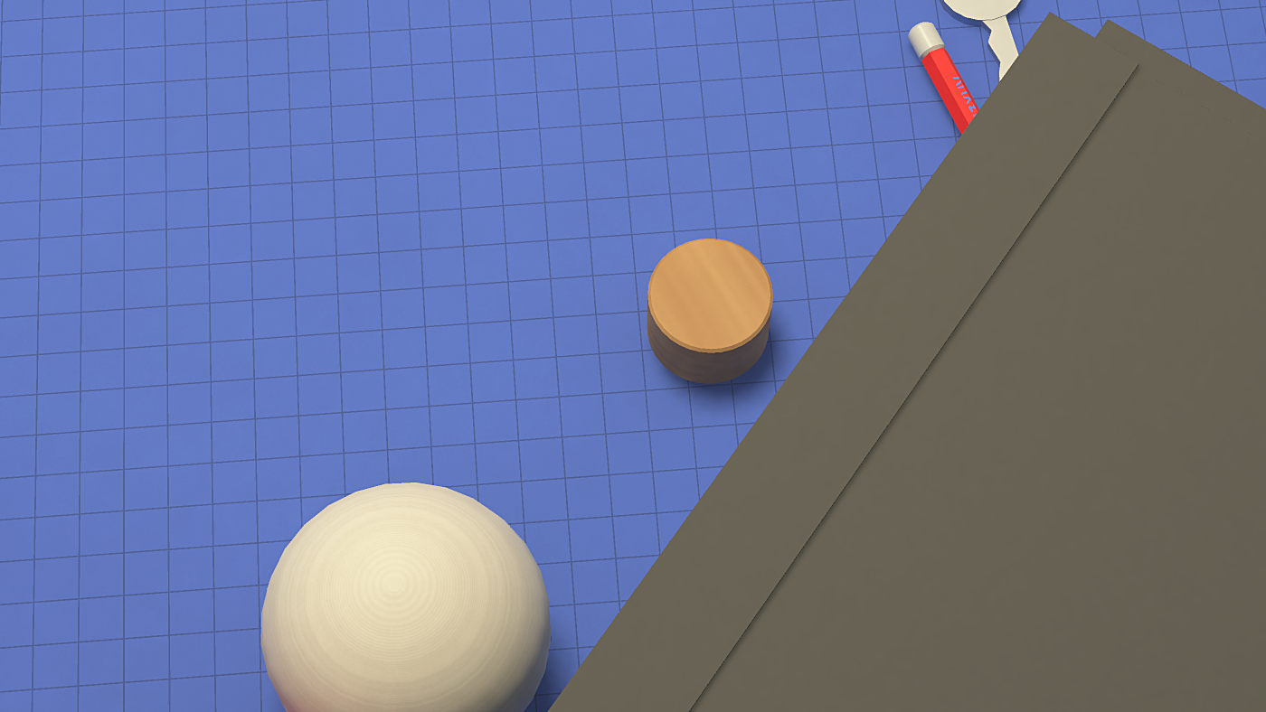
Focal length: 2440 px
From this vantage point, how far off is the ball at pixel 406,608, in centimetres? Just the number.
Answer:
53.1
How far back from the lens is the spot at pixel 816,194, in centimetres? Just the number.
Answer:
64.3
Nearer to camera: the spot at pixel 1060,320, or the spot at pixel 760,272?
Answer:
spot at pixel 1060,320
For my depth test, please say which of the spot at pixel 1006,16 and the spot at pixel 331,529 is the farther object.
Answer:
spot at pixel 1006,16
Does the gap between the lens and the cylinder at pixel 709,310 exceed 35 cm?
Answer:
Yes.
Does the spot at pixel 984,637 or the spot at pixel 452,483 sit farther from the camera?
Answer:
spot at pixel 452,483
